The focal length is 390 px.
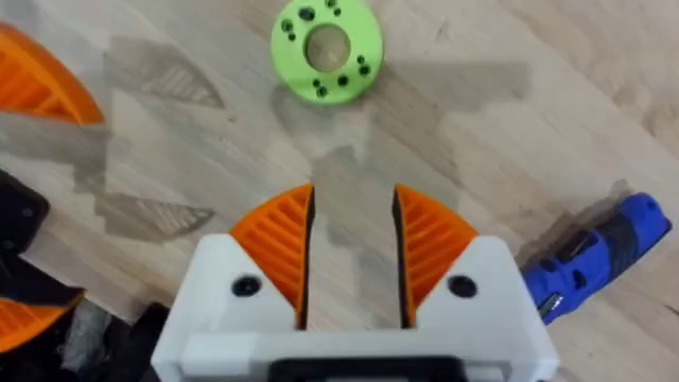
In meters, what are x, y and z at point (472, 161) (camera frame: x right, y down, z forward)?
(0.114, -0.021, 0.345)

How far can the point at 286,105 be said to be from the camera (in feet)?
1.102

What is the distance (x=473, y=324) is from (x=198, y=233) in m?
0.305

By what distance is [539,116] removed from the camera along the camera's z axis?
33.4 centimetres

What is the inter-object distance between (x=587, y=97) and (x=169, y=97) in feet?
1.175

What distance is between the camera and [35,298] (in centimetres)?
19.4

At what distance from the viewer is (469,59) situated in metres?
0.323

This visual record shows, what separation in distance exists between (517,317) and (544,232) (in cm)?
27.2

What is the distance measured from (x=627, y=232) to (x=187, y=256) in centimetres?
39.2

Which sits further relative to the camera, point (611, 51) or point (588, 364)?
point (588, 364)

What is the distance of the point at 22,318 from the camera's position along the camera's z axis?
0.646 feet

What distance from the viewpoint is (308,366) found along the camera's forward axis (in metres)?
0.106

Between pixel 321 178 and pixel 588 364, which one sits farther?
pixel 588 364

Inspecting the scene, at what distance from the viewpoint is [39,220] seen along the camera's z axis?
14.10 inches

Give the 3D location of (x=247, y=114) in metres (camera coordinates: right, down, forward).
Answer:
(-0.084, -0.062, 0.338)

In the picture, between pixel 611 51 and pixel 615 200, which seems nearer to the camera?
pixel 611 51

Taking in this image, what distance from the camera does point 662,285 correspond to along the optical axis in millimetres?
372

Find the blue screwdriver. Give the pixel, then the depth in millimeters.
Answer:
(594, 261), 327 millimeters
